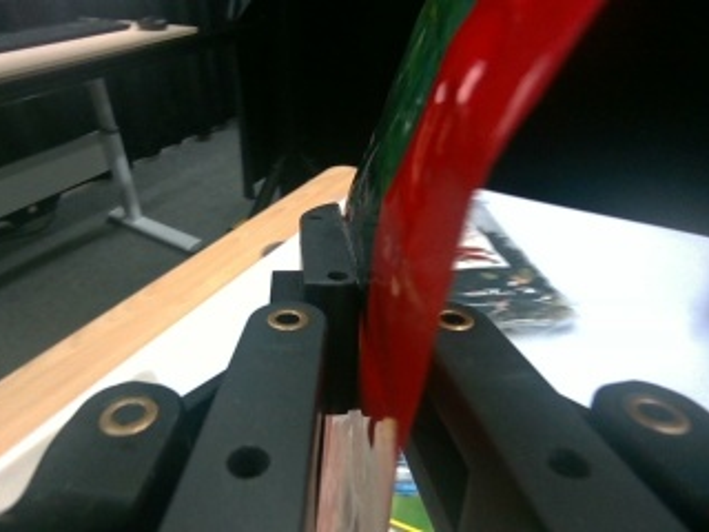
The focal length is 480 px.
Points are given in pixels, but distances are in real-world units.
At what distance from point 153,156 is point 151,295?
7.494 feet

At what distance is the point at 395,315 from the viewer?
0.237ft

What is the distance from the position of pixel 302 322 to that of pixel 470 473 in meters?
0.032

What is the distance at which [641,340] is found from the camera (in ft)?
1.402

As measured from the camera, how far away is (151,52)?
4.064 ft

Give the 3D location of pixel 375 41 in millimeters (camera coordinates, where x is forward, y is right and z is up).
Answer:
(1230, 51, 572)

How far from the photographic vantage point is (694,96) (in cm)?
63.7

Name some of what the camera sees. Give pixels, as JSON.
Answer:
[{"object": "red film", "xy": [428, 209]}]

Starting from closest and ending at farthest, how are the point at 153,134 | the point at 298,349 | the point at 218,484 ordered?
the point at 218,484
the point at 298,349
the point at 153,134

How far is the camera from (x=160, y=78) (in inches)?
92.86

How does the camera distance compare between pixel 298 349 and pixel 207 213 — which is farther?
pixel 207 213

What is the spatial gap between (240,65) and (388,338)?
1.542 m

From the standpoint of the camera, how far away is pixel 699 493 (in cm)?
5.2

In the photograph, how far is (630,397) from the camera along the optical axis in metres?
0.065

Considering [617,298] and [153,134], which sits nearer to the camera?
[617,298]

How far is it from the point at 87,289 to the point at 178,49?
80.8 cm

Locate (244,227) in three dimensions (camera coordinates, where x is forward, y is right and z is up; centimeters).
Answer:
(61.4, -14.3, 5.0)

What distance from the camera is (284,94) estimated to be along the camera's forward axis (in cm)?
148.3
